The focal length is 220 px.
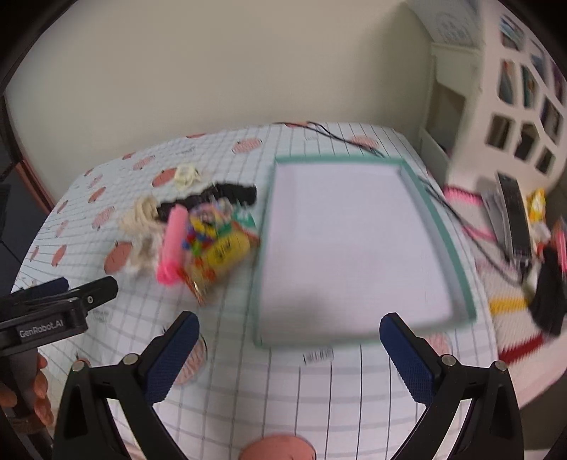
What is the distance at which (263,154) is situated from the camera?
40.4cm

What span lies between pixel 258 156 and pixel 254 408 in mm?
409

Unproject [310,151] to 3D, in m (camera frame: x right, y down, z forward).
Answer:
(0.046, -0.193, 0.395)

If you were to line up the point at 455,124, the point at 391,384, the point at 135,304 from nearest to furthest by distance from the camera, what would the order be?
the point at 391,384 → the point at 135,304 → the point at 455,124

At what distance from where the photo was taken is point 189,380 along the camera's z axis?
174 mm

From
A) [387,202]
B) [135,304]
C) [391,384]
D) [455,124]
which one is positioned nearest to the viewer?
[391,384]

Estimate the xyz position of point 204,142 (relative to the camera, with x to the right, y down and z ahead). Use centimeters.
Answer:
(-21.1, -27.5, 47.9)

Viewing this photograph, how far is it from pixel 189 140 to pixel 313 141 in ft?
1.106

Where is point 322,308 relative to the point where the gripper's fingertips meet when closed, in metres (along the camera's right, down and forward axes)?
(0.034, 0.022, 0.082)

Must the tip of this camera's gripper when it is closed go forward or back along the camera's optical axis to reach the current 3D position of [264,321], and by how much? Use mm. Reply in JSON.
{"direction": "forward", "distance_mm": 79}

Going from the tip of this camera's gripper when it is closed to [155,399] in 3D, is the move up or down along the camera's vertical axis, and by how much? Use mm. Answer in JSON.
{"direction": "down", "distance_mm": 18}

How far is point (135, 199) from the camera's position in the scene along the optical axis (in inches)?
14.67

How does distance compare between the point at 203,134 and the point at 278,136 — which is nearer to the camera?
the point at 278,136

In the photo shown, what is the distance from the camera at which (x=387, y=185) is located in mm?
315

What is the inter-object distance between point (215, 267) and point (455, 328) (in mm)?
264

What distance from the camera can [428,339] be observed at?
0.176m

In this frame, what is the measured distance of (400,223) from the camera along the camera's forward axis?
0.267 metres

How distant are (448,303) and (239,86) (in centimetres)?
63.4

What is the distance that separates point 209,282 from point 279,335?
0.297 feet

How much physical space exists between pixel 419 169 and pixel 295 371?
0.401 metres

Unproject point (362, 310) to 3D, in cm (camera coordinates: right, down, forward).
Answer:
(7.5, 6.1, 20.4)

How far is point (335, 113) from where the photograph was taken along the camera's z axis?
492 millimetres

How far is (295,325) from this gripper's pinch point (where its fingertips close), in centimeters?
8.3

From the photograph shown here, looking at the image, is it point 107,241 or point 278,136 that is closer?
point 107,241

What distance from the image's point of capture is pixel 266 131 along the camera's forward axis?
472mm

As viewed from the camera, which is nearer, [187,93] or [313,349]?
[313,349]

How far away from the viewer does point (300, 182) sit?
1.083 feet
